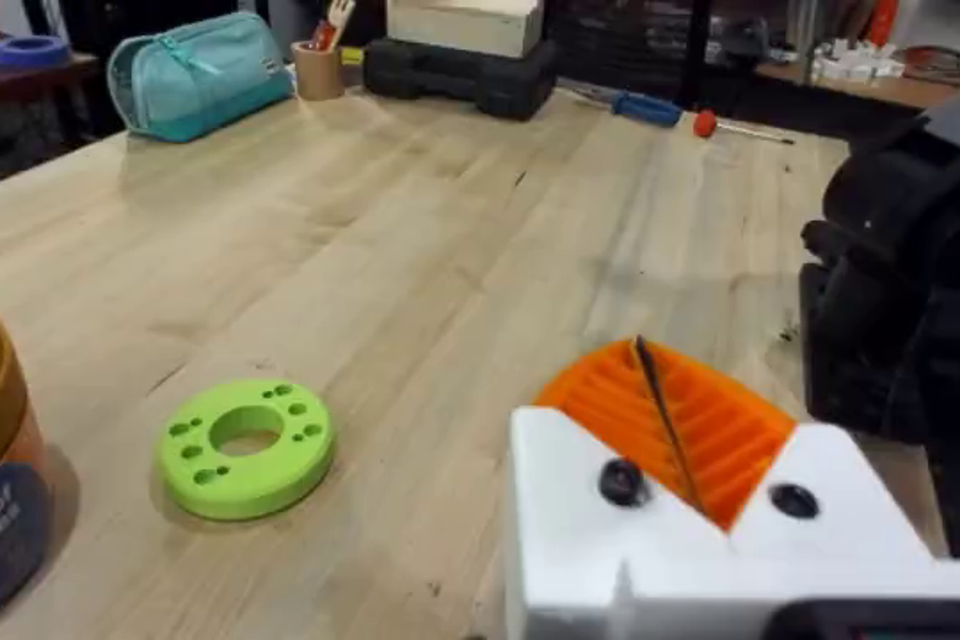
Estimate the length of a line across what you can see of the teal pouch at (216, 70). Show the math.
Physical span ≈ 20.0 cm
Opposite edges: (114, 104), (277, 50)
Apparent span = √((277 - 114)² + (104 - 50)²) = 172 px
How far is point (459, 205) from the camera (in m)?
0.611
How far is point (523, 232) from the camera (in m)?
0.579
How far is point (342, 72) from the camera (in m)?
0.829
